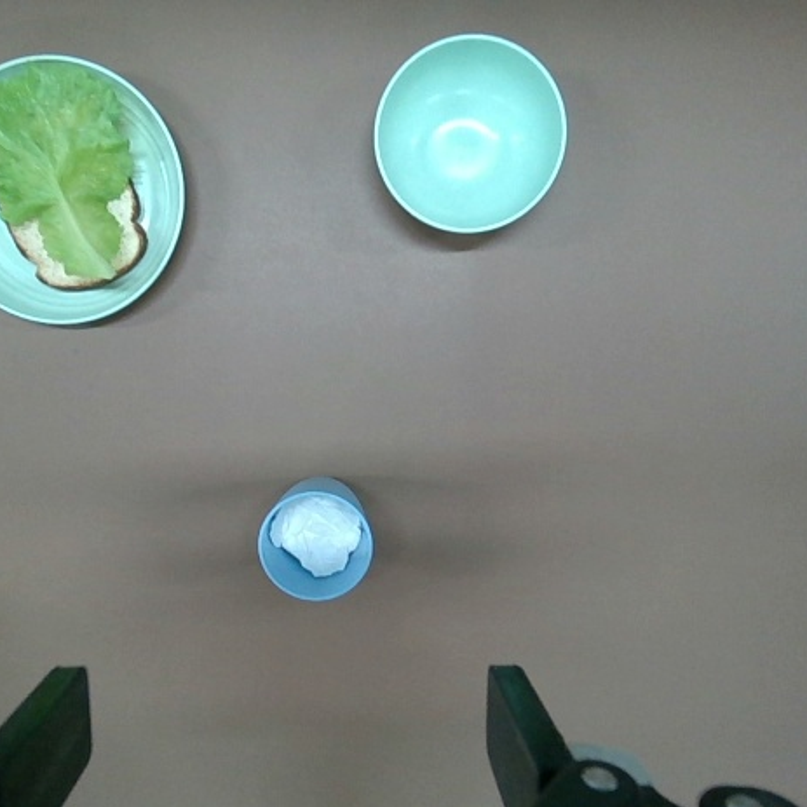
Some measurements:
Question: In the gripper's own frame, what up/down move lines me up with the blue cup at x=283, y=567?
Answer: 0.072 metres down

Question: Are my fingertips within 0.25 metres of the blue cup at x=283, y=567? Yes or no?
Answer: no

